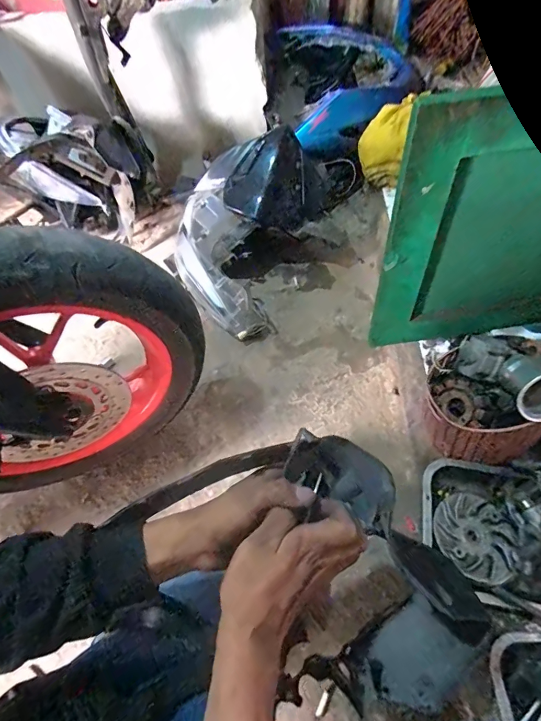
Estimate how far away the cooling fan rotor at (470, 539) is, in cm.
54.3
